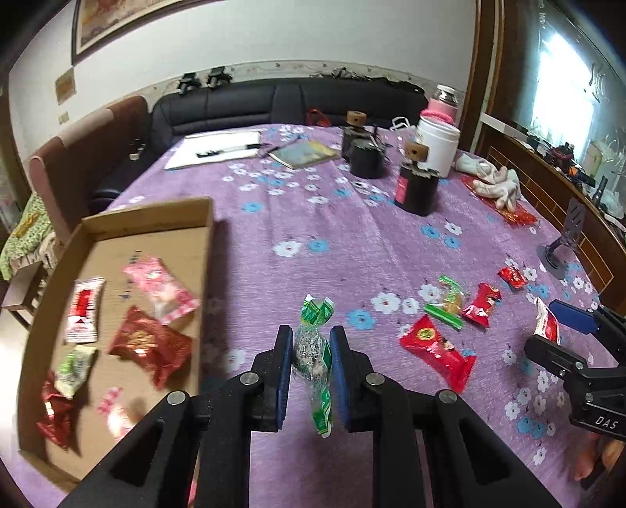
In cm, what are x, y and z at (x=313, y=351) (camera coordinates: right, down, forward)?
(0.2, 4.0, 11.2)

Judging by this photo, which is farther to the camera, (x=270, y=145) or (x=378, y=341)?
(x=270, y=145)

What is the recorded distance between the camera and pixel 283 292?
210 mm

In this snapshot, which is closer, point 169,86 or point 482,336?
point 482,336

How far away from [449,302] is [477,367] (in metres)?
0.067

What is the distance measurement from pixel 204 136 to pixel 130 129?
1174 mm

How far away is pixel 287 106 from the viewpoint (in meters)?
1.111

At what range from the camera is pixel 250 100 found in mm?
1076

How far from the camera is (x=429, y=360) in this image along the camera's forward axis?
16.3cm

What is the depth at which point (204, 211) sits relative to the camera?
24.8 centimetres

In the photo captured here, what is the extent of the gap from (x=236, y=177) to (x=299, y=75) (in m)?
1.355

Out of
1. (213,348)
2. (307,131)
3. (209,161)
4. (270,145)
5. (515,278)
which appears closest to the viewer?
(213,348)

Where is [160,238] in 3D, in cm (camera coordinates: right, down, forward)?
(-17.6, -3.6, 24.2)

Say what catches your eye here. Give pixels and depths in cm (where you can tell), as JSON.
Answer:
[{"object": "cardboard tray", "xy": [204, 254]}, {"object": "desk", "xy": [313, 235], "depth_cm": 26.0}, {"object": "green-wrapped candy", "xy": [315, 352], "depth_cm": 11.2}]

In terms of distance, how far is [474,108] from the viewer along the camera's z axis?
3.356ft

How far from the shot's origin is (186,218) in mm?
248

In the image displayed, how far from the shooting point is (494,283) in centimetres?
22.5

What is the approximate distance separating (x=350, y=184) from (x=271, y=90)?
118.1cm
